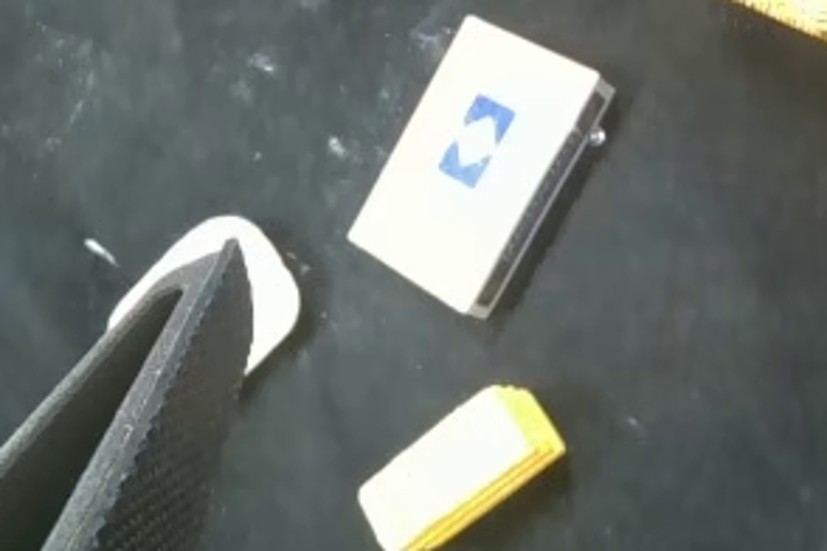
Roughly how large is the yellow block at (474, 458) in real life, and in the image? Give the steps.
Real span ≈ 7.2 cm
Opposite edges: (375, 532), (542, 408)
Apparent span = √((542 − 375)² + (532 − 408)²) = 208 px
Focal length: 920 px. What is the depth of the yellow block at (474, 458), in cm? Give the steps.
Depth = focal length × real span / apparent span = 920 × 7.2 / 208 = 31.8 cm
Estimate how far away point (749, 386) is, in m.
0.301
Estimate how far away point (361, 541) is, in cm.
35.5
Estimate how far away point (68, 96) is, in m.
0.459
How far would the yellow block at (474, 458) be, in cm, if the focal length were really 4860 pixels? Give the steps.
Depth = focal length × real span / apparent span = 4860 × 7.2 / 208 = 168.2 cm
